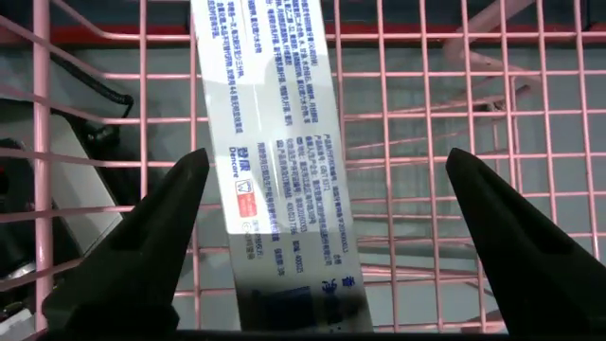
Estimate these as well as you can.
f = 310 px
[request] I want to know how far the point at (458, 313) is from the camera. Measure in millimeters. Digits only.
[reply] 734
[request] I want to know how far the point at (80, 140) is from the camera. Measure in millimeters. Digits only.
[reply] 557
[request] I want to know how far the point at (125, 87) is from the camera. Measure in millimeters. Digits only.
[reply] 794
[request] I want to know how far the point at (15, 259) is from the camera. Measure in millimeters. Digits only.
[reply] 609
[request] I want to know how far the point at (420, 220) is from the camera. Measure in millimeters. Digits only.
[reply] 759
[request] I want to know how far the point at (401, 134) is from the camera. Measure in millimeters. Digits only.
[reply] 750
